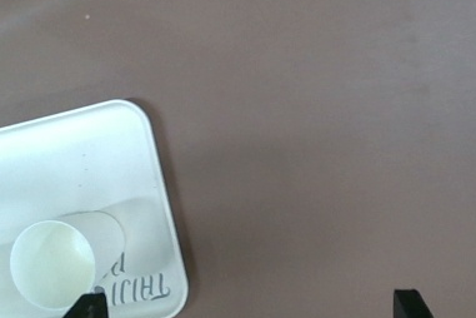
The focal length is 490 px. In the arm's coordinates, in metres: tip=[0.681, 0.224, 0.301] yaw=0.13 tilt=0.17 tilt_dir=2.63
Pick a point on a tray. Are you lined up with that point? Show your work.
Tray: at (68, 153)
Where the gripper would land: (310, 181)
Error right in the picture ≈ -0.243 m
Error up in the picture ≈ 0.027 m
Picture right, in the arm's axes = (cos(yaw), sin(yaw)) = (cos(0.13), sin(0.13)) = (0.992, 0.130)
Picture up, in the arm's axes = (-sin(yaw), cos(yaw)) = (-0.130, 0.992)
Move = error right · picture right + error up · picture up = -0.243 · (0.992, 0.130) + 0.027 · (-0.130, 0.992) = (-0.245, -0.005) m
New position = tip + move = (0.681, 0.224) + (-0.245, -0.005) = (0.436, 0.219) m
Distance to move = √((-0.245)² + (-0.005)²) = 0.245 m
Lined up (within 0.02 m)? 0.245 ≥ 0.02, so no
